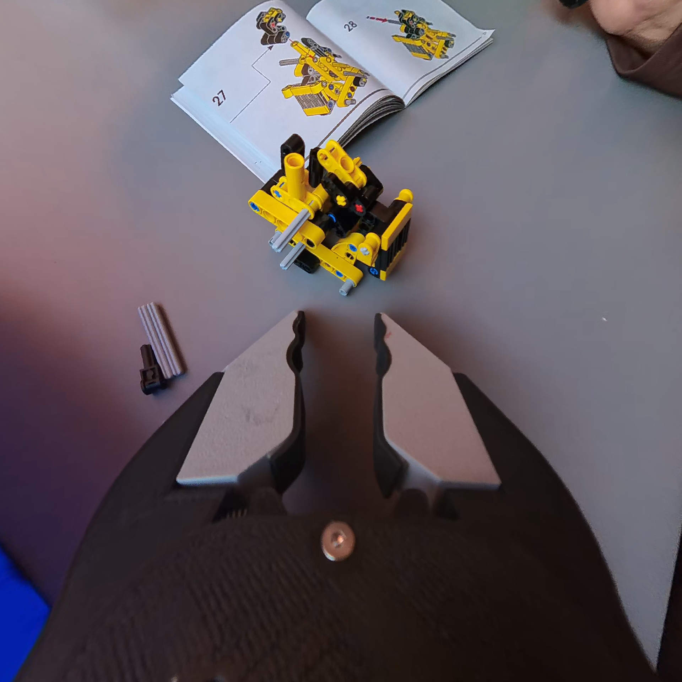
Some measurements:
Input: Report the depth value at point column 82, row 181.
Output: 157 mm
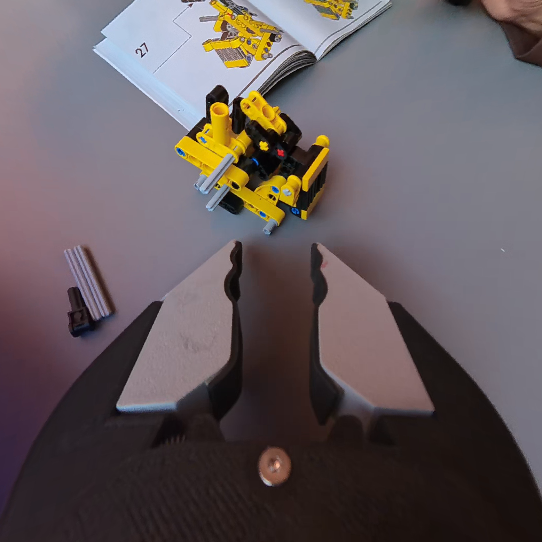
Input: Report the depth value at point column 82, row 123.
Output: 168 mm
